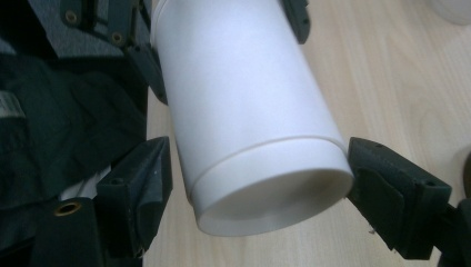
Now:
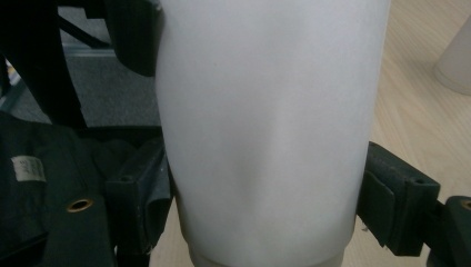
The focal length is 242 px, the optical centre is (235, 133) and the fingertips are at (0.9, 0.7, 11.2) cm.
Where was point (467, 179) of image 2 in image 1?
[436, 109]
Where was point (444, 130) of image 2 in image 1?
[427, 62]
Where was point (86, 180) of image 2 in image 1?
[68, 115]
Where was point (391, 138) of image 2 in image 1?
[375, 71]
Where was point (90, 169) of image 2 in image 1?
[71, 104]
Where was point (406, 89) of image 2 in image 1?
[398, 17]
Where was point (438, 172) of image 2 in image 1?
[412, 104]
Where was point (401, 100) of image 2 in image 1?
[391, 30]
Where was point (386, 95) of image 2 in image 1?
[377, 23]
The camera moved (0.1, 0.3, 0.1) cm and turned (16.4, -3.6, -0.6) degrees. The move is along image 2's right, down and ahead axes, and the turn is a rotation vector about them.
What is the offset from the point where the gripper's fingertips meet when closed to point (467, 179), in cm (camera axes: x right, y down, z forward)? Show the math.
Same point in image 1: (436, 109)
Lens distortion: small
Corrected for the turn = (436, 109) rotated by (-16.4, 3.6, 0.6) degrees = (466, 182)
Disparity in y = 182 − 179 = 3 px, too small to triangulate
Depth by eye ≈ 21.4 cm
Right of the camera ≈ 20.7 cm
Down from the camera ≈ 4.1 cm
Offset = (right, down, depth) − fingertips = (20.7, 4.1, 21.4) − (0.9, 0.7, 11.2) = (19.8, 3.4, 10.2) cm
If I closed now, would that point be between the fingertips? no
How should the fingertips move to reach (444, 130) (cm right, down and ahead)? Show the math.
Same point in image 1: (427, 62)
Lens distortion: small
Corrected for the turn = (427, 62) rotated by (-16.4, 3.6, 0.6) degrees = (445, 134)
Disparity in y = 134 − 130 = 4 px, too small to triangulate
Depth by eye ≈ 24.6 cm
Right of the camera ≈ 21.6 cm
Down from the camera ≈ -0.3 cm
Offset = (right, down, depth) − fingertips = (21.6, -0.3, 24.6) − (0.9, 0.7, 11.2) = (20.7, -1.0, 13.4) cm
If I closed now, would that point be between the fingertips? no
